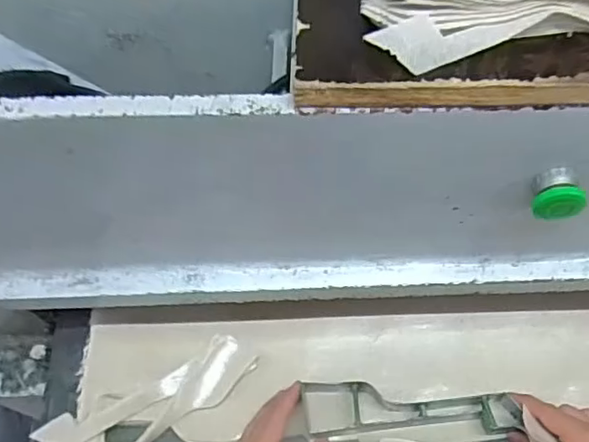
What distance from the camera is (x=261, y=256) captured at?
772 mm

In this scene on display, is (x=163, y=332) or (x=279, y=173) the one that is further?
(x=279, y=173)

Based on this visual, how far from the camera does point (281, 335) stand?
1.966ft

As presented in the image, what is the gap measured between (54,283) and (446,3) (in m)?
0.411

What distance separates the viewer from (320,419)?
55.2 centimetres

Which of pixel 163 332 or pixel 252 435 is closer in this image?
pixel 252 435

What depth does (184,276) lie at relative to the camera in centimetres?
54.6

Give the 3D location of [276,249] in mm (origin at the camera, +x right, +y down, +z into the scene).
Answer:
(-20, 41, 773)

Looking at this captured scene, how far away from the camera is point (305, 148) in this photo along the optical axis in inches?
29.94

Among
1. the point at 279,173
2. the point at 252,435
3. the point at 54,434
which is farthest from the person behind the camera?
the point at 279,173

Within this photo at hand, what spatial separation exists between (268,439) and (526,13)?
383 mm

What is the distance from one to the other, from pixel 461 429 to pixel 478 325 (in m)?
0.110

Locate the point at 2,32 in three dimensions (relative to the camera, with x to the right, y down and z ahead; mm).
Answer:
(-231, -147, 544)

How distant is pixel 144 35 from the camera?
1.747 ft

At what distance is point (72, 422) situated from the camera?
22.52 inches

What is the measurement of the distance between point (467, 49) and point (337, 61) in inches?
3.03

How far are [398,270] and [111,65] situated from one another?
311 millimetres

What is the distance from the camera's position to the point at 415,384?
55.5 centimetres

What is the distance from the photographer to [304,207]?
2.557 ft

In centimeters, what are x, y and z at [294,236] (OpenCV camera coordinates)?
(0.4, 2.3, 78.2)

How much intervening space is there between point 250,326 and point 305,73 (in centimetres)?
32.3

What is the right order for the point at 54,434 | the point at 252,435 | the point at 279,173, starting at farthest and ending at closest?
1. the point at 279,173
2. the point at 54,434
3. the point at 252,435
